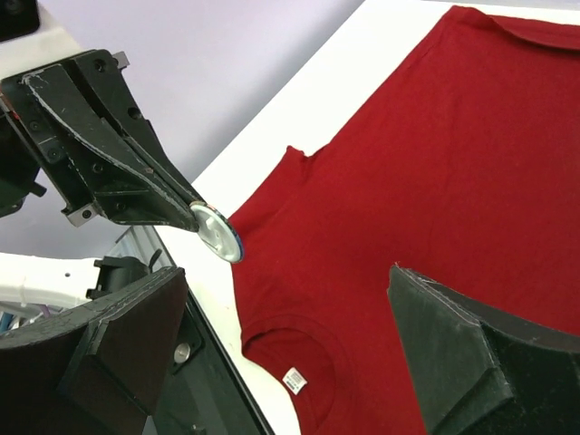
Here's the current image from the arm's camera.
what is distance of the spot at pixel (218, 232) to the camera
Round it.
20 centimeters.
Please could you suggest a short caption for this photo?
Robot grippers above red cloth
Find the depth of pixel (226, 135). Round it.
81 centimeters.
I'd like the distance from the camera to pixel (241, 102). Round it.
79 centimeters.
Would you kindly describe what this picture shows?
A piece of red fabric with a small white tag lies on a white surface, with dark gripper fingers at the bottom edges and another robot arm reaching in from the left.
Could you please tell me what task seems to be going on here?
Handling or folding a garment
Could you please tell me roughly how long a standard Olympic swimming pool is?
50 metres
